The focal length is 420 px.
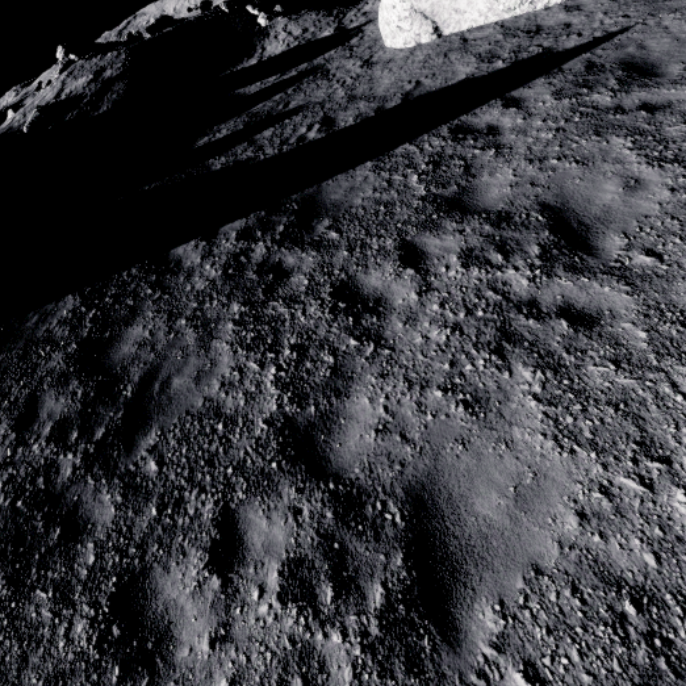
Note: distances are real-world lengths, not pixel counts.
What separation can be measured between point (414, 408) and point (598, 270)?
251 cm

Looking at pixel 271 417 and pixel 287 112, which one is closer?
pixel 271 417

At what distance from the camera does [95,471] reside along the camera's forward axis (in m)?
5.10

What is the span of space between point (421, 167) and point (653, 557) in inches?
250

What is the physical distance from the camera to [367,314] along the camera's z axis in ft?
17.4

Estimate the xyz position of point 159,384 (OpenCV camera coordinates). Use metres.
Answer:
(-2.42, 0.58, 5.75)

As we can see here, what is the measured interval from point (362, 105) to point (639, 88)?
5572 mm

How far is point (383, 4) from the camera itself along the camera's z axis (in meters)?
11.4

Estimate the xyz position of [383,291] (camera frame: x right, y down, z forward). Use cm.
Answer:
(53, -65, 547)

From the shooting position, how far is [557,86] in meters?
7.36

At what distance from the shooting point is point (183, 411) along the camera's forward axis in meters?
5.27

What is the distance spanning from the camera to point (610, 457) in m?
3.18

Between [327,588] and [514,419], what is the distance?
2.17 m

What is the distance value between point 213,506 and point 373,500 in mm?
1706

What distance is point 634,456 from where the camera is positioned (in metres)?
3.12

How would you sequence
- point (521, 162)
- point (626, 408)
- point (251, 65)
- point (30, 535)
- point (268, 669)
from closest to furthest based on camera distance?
point (268, 669) → point (626, 408) → point (30, 535) → point (521, 162) → point (251, 65)

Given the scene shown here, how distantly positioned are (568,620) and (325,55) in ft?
52.7

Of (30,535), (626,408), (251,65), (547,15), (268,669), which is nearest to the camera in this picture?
(268,669)

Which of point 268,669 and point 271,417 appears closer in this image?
point 268,669

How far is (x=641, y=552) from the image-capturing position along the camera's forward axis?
2709 millimetres

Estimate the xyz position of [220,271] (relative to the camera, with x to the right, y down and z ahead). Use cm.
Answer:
(-197, -113, 709)

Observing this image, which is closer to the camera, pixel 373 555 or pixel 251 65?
pixel 373 555

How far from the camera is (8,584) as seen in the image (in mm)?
4448
